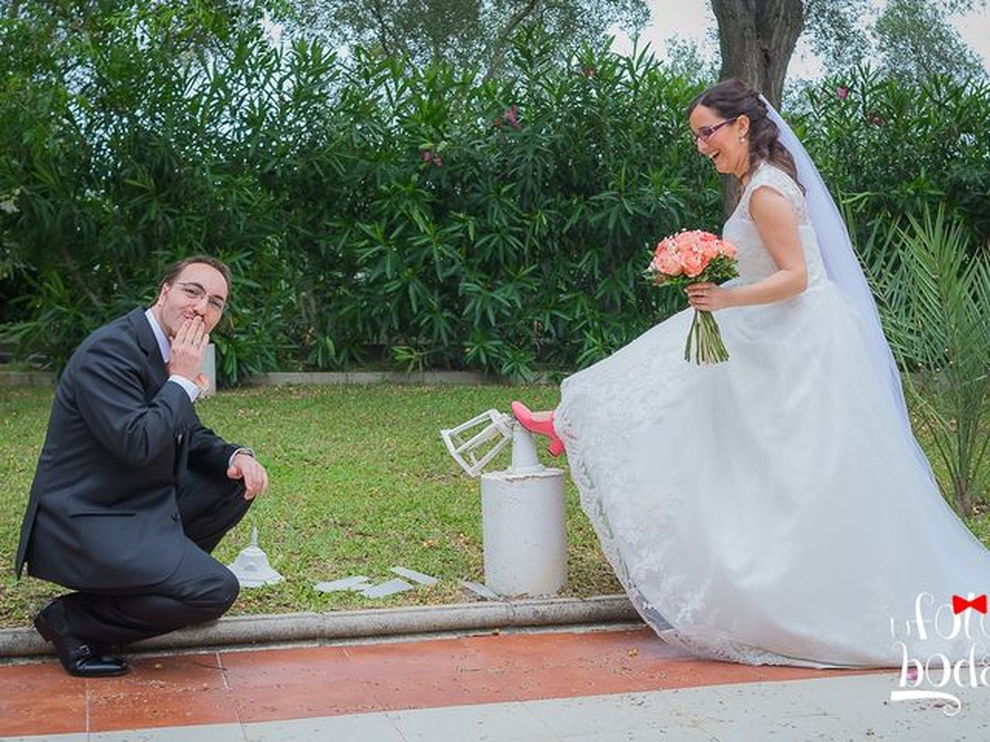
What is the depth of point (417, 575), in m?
5.449
